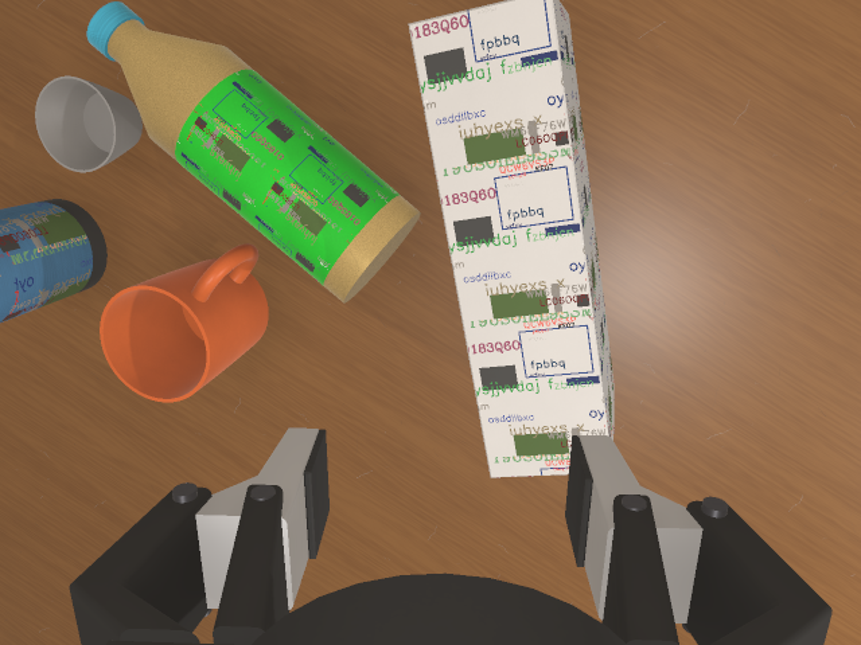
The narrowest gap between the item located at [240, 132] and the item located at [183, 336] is 1.3 cm.
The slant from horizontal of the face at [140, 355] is 89 degrees.
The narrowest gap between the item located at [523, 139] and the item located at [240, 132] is 3.4 cm.
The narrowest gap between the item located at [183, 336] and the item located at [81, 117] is 7.4 cm.
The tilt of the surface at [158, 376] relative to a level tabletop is 89 degrees.
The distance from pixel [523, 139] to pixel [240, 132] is 16.1 cm.
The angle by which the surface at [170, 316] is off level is 87 degrees.
